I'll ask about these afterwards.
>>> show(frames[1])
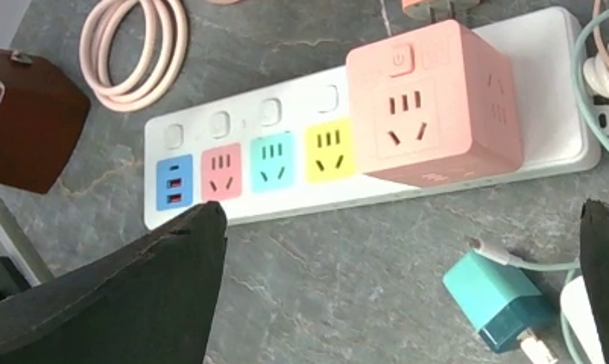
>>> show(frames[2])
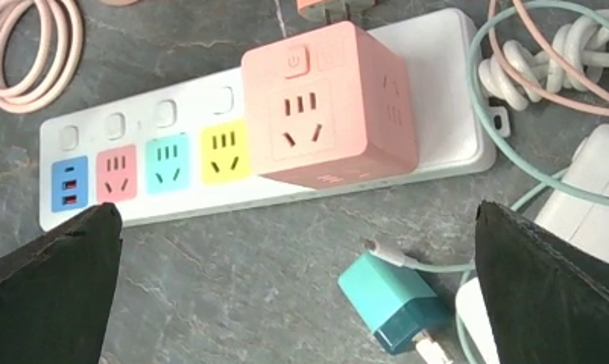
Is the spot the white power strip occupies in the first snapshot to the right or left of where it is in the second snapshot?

Right

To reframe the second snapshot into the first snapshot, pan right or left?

Left

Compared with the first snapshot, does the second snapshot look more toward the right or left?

Right

